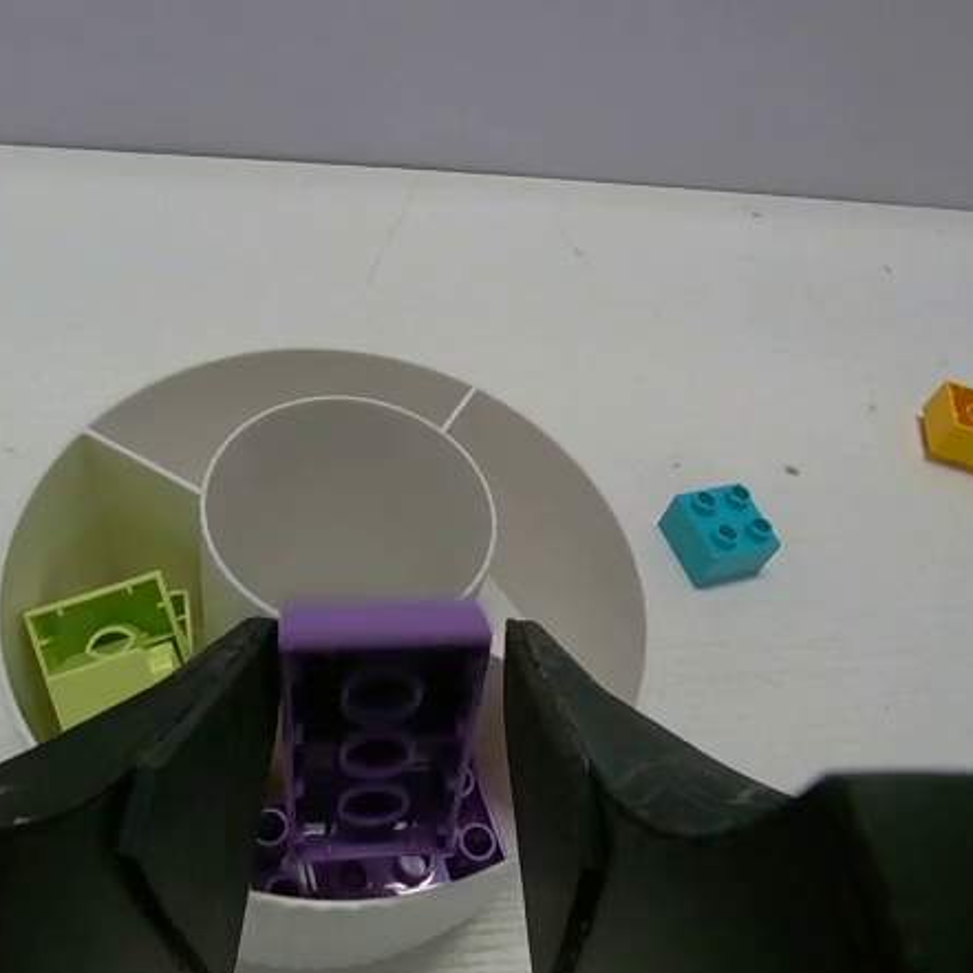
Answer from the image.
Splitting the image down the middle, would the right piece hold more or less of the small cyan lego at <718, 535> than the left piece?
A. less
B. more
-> B
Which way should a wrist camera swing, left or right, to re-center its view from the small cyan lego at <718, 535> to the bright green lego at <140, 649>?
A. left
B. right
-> A
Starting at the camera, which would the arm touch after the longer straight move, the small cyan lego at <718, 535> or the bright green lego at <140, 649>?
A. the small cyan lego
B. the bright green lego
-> A
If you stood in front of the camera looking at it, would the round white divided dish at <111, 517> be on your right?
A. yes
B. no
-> A
